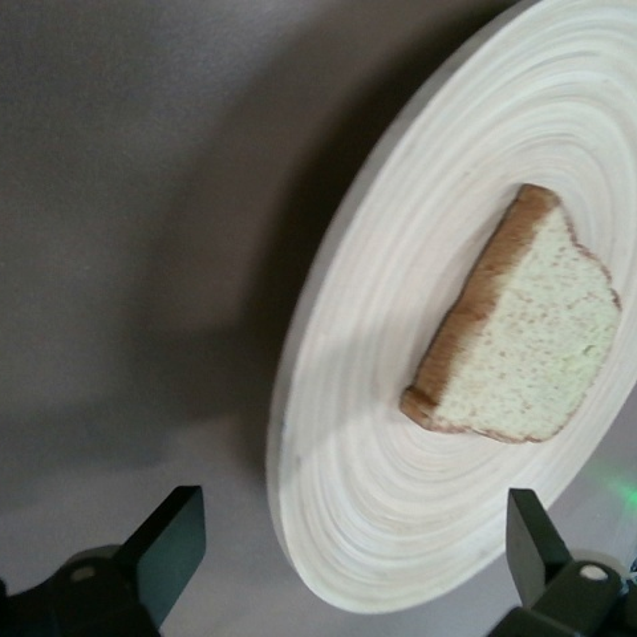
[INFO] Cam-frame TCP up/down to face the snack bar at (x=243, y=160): not in the image
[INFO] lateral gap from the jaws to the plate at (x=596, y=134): right: 11.0 cm
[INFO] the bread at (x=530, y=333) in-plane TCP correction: right: 8.1 cm, up: 4.9 cm
